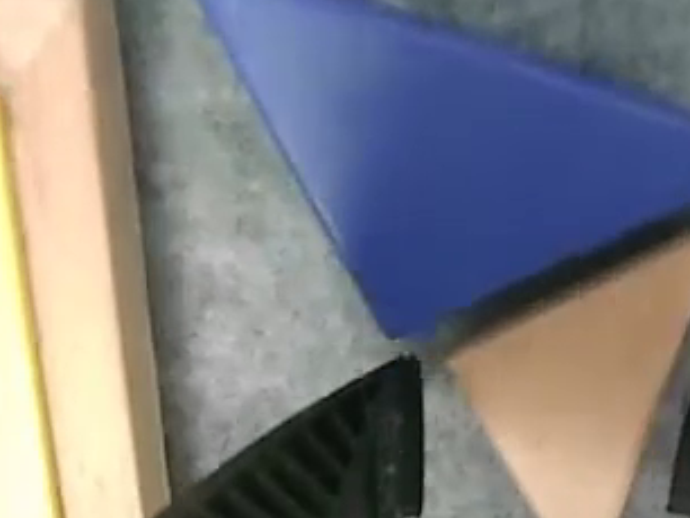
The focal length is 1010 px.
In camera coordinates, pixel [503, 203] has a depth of 10.9 cm.
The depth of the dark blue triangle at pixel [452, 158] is 10.8 cm.
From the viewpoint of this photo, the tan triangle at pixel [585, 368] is 11.7 cm away.
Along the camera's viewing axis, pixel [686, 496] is 10.9 cm out.
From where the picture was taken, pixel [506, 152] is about 10.7 cm away.
